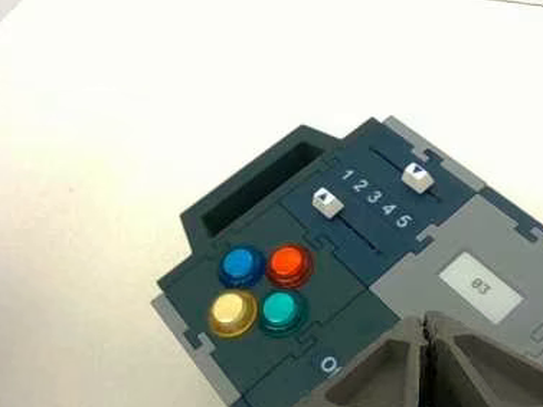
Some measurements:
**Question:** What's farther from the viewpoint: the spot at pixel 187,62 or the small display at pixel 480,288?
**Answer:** The spot at pixel 187,62.

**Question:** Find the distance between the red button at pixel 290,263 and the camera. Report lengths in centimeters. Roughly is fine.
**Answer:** Approximately 40cm.

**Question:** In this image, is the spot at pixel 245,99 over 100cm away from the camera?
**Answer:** No.

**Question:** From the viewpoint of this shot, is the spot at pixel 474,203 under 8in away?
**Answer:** No.

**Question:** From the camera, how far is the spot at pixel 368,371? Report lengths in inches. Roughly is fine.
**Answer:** Approximately 4in.

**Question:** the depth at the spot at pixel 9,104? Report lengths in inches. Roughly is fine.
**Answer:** Approximately 30in.

